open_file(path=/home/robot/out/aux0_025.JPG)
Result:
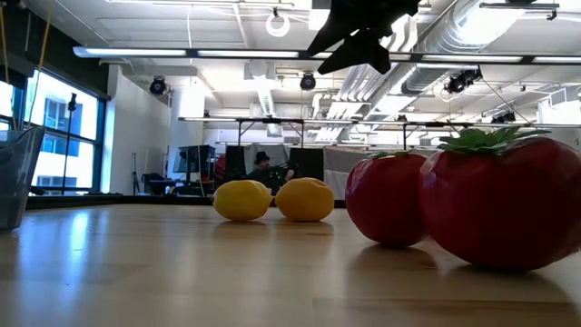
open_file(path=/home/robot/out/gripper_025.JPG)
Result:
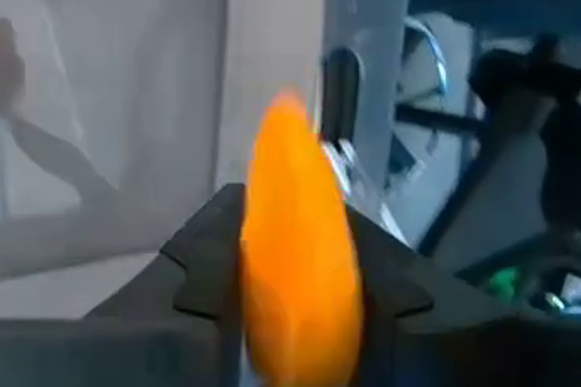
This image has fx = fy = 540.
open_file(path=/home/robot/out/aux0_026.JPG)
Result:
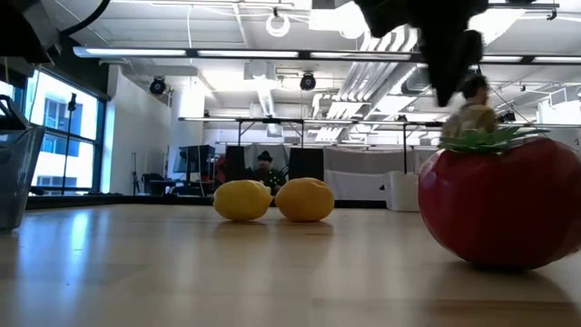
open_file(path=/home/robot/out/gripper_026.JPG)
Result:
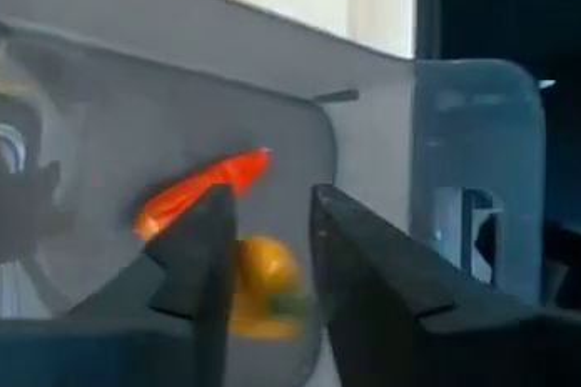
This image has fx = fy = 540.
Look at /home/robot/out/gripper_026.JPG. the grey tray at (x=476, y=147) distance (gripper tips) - 11.4 centimetres
